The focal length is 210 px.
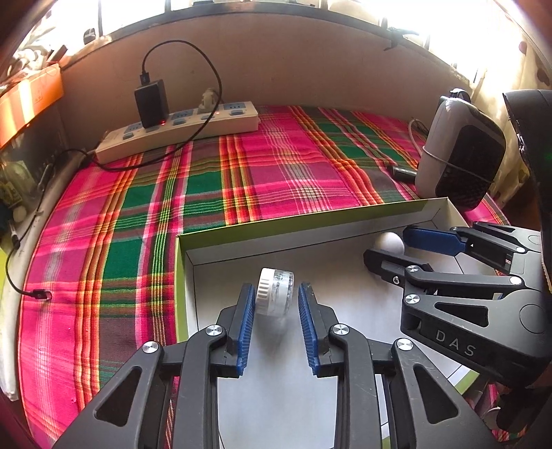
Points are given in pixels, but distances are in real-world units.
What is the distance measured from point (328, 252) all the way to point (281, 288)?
60 mm

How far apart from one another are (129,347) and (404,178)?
0.323 meters

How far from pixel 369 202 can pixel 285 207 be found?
88mm

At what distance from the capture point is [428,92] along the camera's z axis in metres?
0.342

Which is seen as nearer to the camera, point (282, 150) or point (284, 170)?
point (284, 170)

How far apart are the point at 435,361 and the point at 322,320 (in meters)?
0.114

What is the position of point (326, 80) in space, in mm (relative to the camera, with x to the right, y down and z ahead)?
(98, -301, 327)

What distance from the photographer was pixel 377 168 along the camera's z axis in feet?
0.788

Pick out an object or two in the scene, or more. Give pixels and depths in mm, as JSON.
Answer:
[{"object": "jar", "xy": [275, 292], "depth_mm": 109}, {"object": "woven plaid cloth", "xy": [276, 172], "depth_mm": 214}, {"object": "box", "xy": [310, 221], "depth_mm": 137}]

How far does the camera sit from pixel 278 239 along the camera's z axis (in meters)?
0.143

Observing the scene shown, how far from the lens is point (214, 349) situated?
7.0 cm

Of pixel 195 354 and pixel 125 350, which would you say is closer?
pixel 195 354

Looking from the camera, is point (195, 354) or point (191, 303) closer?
point (195, 354)

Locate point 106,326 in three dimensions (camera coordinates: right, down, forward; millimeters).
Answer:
(-122, 66, 107)

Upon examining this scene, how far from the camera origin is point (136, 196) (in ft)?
0.610

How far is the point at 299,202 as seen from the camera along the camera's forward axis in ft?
0.613

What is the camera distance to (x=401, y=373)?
50mm

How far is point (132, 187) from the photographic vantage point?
19.5cm
